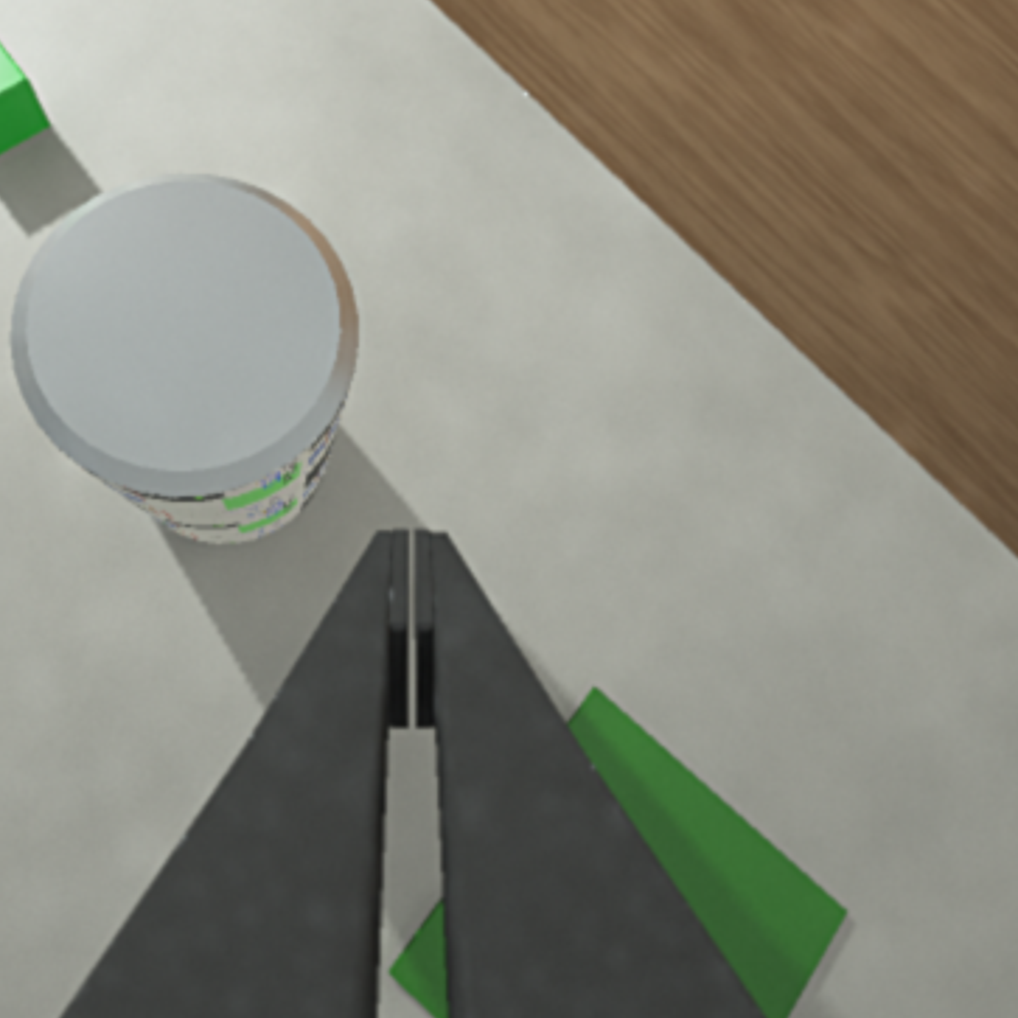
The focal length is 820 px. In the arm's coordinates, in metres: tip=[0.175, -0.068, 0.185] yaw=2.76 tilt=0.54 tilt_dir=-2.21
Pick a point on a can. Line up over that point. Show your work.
Can: at (189, 351)
Spot straight below the gripper: (340, 591)
Error right in the picture ~ -0.037 m
Error up in the picture ~ 0.041 m
Picture right, in the arm's axes = (cos(yaw), sin(yaw)) = (cos(2.76), sin(2.76)) = (-0.928, 0.372)
Picture up, in the arm's axes = (-sin(yaw), cos(yaw)) = (-0.372, -0.928)
Move = error right * picture right + error up * picture up = -0.037 * (-0.928, 0.372) + 0.041 * (-0.372, -0.928) = (0.019, -0.052) m
Goal = tip + move = (0.175, -0.068) + (0.019, -0.052) = (0.194, -0.120) m
Length of the move = sqrt(0.019**2 + (-0.052)**2) = 0.055 m
Lined up before moving (within 0.02 m)? 0.055 >= 0.02, so no
